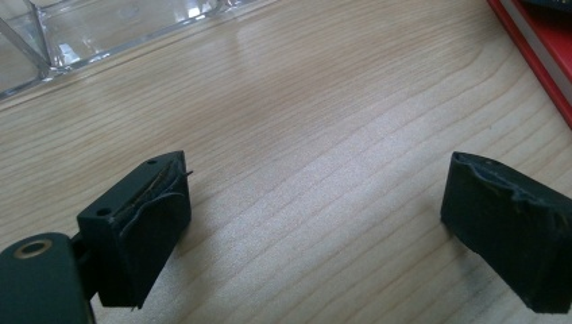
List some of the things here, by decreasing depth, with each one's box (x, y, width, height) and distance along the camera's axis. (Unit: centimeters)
- clear plastic tray: [0, 0, 254, 99], 13.5 cm
- red book: [487, 0, 85, 128], 11.8 cm
- black object: [441, 153, 131, 160], 6.8 cm
- black object: [0, 151, 192, 172], 6.5 cm

